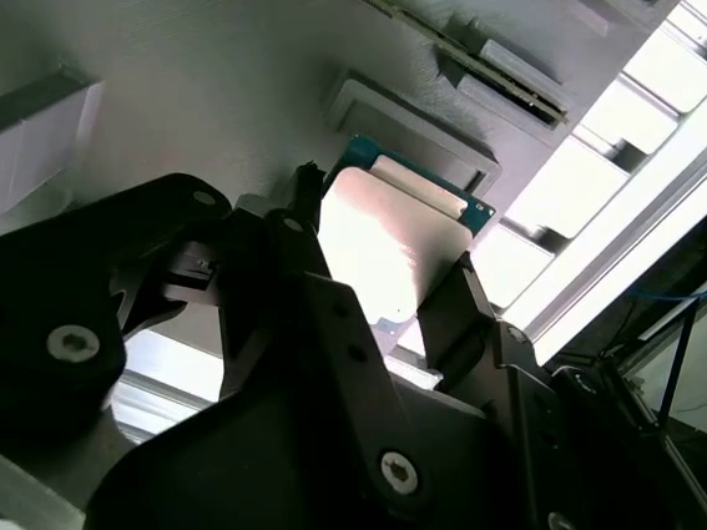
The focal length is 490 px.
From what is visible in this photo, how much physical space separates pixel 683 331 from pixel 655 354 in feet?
0.446

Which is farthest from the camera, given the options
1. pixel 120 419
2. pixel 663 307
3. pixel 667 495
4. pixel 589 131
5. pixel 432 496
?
pixel 663 307

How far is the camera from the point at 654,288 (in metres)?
1.208

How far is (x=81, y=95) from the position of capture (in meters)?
0.148

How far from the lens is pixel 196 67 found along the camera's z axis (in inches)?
5.99

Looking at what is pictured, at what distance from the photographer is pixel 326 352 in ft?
0.252

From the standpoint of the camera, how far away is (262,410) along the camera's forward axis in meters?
0.071

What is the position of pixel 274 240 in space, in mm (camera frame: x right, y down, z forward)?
(-17, -5, 104)

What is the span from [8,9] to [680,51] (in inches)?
8.16

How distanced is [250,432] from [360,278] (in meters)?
0.082

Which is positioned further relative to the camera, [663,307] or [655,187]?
[663,307]

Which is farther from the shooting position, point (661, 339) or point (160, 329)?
point (661, 339)

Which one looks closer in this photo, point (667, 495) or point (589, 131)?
point (667, 495)

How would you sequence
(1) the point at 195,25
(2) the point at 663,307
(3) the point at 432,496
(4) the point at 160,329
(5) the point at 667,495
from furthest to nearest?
(2) the point at 663,307, (4) the point at 160,329, (1) the point at 195,25, (5) the point at 667,495, (3) the point at 432,496

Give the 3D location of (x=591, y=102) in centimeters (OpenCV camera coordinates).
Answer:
(7.7, -5.2, 16.0)

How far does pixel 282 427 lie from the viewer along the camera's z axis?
0.070m

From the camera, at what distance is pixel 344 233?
0.452ft

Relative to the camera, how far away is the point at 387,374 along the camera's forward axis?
0.080 m

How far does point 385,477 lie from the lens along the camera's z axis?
2.44 inches

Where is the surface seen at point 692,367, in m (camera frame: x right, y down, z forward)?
(0.802, 0.242, 1.182)

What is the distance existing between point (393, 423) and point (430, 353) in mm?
70

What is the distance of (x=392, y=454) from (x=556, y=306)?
0.169 m
